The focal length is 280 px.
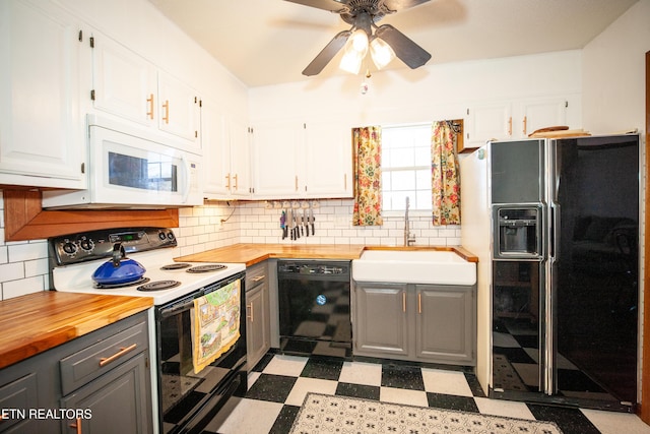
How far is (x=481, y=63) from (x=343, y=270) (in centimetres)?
220

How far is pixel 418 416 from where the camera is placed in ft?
5.65

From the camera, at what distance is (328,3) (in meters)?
1.36

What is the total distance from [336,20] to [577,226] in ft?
6.76

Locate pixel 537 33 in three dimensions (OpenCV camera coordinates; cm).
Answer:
(159, -137, 208)

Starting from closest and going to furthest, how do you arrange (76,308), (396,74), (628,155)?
(76,308) → (628,155) → (396,74)

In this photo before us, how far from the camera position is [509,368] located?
1.87 metres

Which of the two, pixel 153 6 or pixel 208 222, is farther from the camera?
pixel 208 222

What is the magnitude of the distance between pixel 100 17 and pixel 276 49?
3.84 ft

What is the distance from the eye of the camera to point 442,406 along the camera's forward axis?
182cm

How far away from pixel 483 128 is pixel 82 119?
2781 mm

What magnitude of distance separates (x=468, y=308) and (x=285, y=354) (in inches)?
62.2

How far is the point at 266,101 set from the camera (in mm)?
2916

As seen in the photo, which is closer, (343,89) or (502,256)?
(502,256)

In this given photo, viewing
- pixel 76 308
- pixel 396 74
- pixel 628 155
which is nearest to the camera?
pixel 76 308

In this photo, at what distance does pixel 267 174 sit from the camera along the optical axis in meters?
2.86

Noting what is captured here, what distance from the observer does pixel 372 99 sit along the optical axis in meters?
2.70

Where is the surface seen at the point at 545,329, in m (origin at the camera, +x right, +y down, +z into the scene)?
(1.43, 0.73, 1.80)

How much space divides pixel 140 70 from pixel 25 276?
1.24 metres

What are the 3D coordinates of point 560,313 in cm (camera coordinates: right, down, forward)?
(151, 62, 179)

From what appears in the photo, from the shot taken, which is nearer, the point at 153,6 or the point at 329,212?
the point at 153,6

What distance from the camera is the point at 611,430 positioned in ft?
5.25

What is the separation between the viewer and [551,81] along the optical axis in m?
2.36
